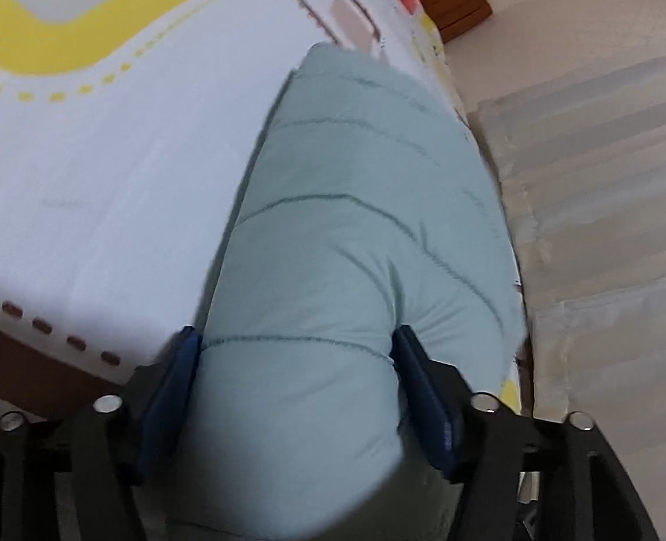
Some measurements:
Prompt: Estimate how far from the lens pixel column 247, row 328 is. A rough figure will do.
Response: 10 cm

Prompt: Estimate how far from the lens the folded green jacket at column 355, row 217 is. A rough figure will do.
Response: 12 cm

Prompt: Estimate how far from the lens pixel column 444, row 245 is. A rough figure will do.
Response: 14 cm

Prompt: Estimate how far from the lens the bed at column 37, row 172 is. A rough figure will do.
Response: 8 cm

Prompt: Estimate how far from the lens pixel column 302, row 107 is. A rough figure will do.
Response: 16 cm

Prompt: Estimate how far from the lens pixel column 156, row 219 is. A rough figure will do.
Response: 12 cm

